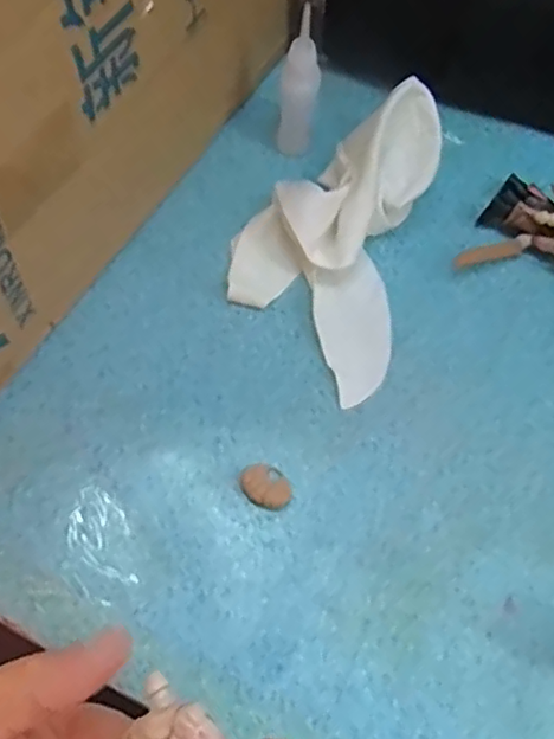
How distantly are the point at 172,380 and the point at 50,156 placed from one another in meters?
0.122

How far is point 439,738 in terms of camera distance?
0.965 feet

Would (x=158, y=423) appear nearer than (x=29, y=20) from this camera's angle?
No

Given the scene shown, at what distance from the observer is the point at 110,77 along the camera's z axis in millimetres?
296

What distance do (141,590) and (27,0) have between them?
0.769 ft

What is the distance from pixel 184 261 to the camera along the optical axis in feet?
1.281

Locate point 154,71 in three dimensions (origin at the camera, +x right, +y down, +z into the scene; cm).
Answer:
(-5.7, -13.8, 32.7)

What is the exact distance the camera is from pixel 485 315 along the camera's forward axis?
0.383 meters

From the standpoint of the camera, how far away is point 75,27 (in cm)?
26.0

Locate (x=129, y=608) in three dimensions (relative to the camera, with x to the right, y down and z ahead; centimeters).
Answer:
(-6.4, 10.4, 30.8)

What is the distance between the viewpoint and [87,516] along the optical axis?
12.72 inches

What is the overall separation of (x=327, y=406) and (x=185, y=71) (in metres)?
0.181

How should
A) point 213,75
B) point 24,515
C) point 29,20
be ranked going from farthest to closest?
point 213,75, point 24,515, point 29,20

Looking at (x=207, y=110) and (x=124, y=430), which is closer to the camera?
(x=124, y=430)

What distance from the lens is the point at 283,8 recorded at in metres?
0.411

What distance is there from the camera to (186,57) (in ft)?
1.143

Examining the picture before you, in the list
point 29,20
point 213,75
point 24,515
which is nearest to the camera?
point 29,20

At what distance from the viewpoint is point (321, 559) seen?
32.0cm

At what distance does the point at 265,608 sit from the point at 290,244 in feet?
0.632

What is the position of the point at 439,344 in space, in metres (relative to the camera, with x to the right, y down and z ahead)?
(0.085, -0.013, 0.374)

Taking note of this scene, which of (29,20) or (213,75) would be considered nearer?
(29,20)

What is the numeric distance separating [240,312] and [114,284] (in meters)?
0.071

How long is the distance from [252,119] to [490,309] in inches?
7.38
